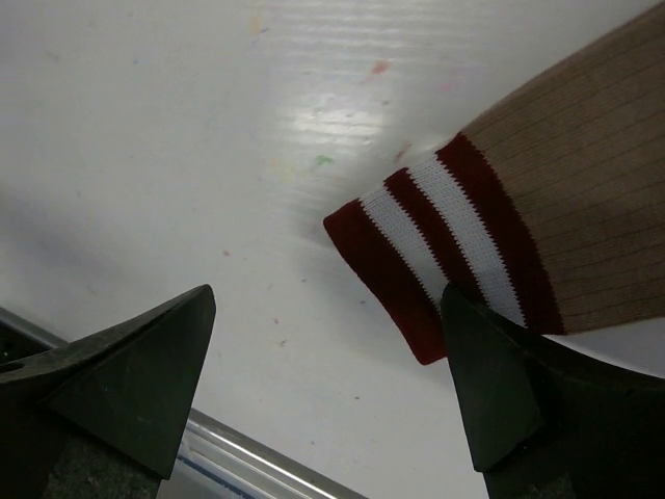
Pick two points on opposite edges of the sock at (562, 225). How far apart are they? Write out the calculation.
Real size ≈ 7.8 cm
Opposite edges: (490, 110), (623, 322)
Apparent size = √((623 - 490)² + (322 - 110)²) = 250 px
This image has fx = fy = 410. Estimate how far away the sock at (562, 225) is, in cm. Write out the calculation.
Distance = focal length × real size / apparent size = 410 × 7.8 / 250 = 12.8 cm
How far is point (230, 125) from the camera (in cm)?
16.5
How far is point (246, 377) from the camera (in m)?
0.250
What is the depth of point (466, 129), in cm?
12.4
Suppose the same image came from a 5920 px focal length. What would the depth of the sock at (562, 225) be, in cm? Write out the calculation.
Distance = focal length × real size / apparent size = 5920 × 7.8 / 250 = 184.7 cm
